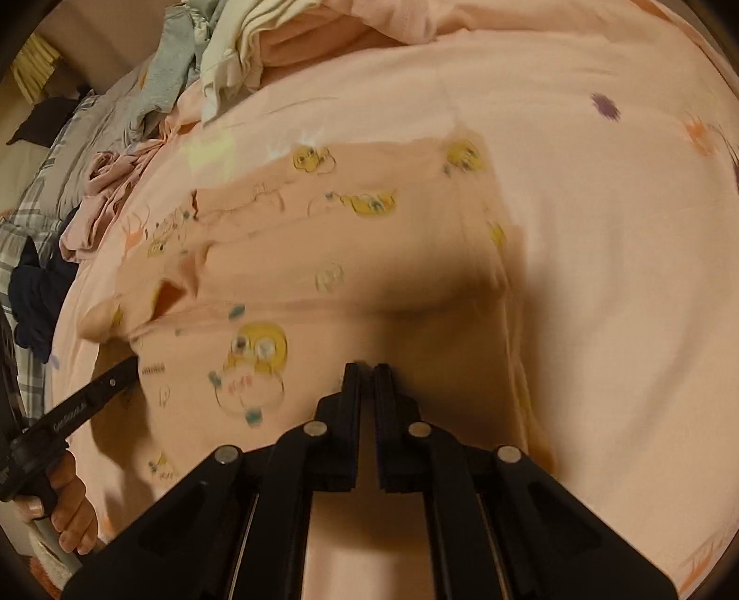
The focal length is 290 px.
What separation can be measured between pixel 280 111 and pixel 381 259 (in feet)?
0.606

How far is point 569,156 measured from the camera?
4.81 inches

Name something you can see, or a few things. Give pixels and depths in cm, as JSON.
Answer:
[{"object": "peach cartoon-print garment", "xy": [350, 257], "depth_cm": 13.2}, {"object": "pink animal-print bedsheet", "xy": [604, 238], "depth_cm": 10.6}]

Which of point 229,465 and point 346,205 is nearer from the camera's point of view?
point 229,465

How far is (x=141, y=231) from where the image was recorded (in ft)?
0.788

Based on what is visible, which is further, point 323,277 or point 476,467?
point 323,277

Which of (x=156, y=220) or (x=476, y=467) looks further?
(x=156, y=220)

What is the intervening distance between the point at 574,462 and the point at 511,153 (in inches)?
6.30

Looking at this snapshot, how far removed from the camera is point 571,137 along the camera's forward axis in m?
0.124

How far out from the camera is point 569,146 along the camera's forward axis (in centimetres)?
12.4

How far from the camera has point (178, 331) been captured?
154 millimetres

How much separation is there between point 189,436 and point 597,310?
9.07 inches

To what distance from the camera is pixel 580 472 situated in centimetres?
8.2

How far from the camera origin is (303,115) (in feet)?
0.640

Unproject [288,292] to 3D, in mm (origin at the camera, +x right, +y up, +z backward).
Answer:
(-39, 3, -136)

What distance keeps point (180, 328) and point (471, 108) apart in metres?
0.235

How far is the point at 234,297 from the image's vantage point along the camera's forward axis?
0.145 metres

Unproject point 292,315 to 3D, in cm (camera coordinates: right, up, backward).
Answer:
(-3.7, -0.7, -13.5)
